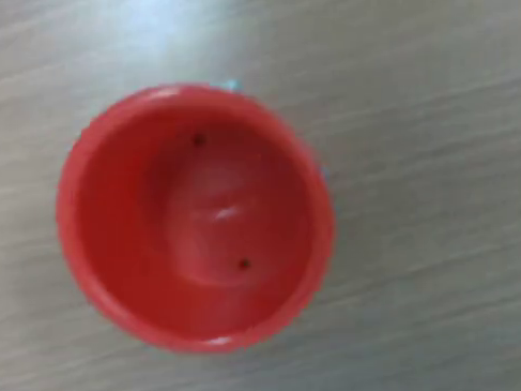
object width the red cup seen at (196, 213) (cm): 9.3
